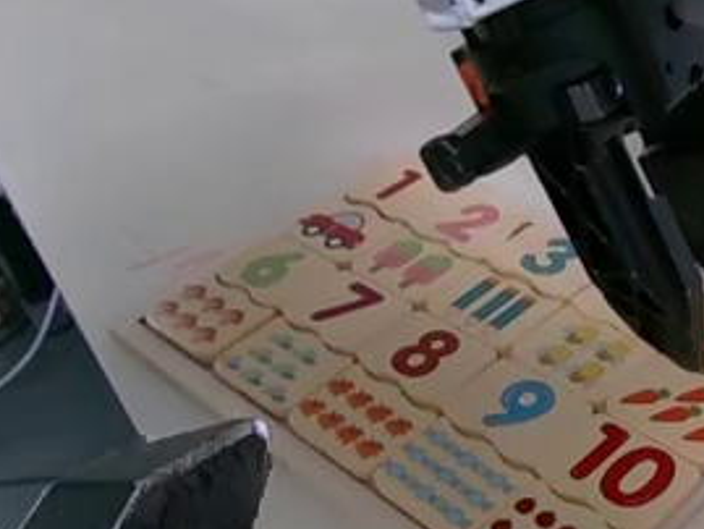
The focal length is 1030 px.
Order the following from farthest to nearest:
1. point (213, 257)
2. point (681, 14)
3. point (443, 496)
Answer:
point (213, 257)
point (443, 496)
point (681, 14)

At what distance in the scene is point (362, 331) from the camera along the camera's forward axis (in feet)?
1.024

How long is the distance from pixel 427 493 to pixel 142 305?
0.140 m

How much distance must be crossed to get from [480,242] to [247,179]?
10.9cm

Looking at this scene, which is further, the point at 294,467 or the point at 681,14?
the point at 294,467

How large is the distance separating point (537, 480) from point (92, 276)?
0.190 meters

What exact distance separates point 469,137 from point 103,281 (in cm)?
17.0

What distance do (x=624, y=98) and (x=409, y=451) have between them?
10.5 cm

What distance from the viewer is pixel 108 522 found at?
0.238ft

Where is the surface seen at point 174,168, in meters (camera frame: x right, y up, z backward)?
(-0.068, 0.036, -0.424)

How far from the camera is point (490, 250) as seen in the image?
33.2 centimetres

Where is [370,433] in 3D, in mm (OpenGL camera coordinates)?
(5, -46, -277)

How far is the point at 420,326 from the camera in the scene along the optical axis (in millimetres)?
309

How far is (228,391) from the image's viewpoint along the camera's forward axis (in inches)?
12.03

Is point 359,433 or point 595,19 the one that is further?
point 359,433

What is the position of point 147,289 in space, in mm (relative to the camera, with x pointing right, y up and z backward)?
(-68, -9, -361)

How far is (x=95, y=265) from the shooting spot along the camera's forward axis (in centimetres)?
38.0

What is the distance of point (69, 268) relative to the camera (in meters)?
0.383

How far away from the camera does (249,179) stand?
40.5cm

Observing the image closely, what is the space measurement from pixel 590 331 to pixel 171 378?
0.126 meters

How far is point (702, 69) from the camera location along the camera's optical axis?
0.774 feet

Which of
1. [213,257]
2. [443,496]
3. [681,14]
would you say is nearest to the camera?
[681,14]
